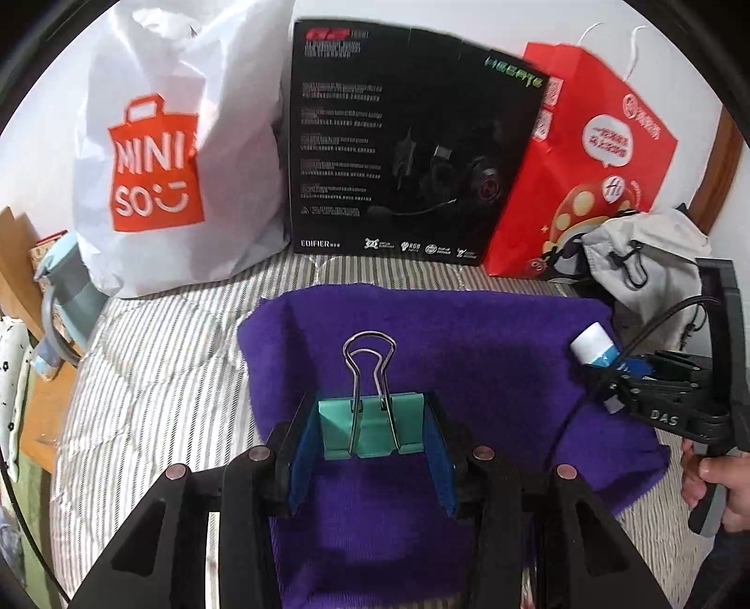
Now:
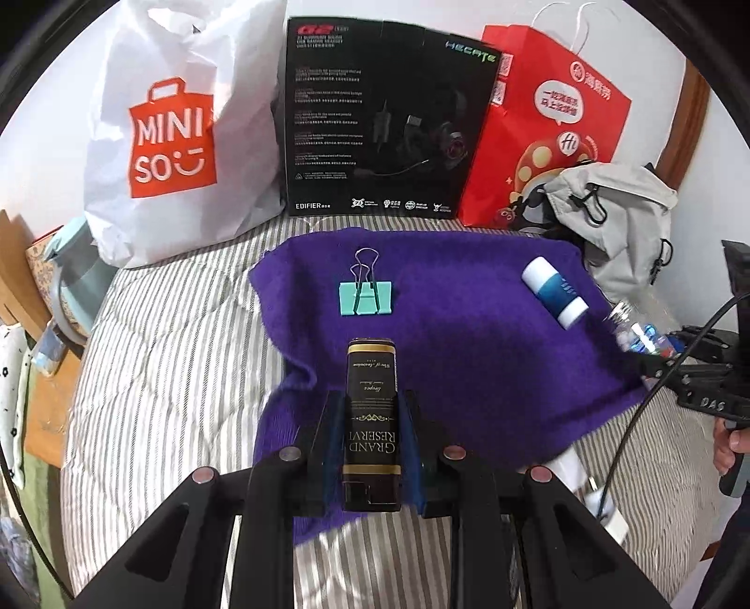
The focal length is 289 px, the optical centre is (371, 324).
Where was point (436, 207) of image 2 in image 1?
[460, 253]
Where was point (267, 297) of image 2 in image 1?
[257, 368]
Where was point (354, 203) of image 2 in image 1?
[368, 243]
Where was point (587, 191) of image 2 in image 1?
[629, 248]
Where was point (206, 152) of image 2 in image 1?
[190, 187]
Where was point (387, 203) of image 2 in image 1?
[405, 245]
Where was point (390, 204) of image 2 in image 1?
[408, 246]
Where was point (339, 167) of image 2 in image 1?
[352, 202]
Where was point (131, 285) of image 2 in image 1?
[121, 317]
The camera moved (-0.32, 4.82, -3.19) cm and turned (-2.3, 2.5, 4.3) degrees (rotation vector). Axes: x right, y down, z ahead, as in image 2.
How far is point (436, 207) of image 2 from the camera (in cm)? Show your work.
Match in image 1: (460, 253)
Lens distortion: too large to triangulate
Estimated depth ≈ 33.0 cm
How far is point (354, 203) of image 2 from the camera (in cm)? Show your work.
Match in image 1: (368, 243)
Lens distortion: too large to triangulate
Estimated depth ≈ 31.2 cm
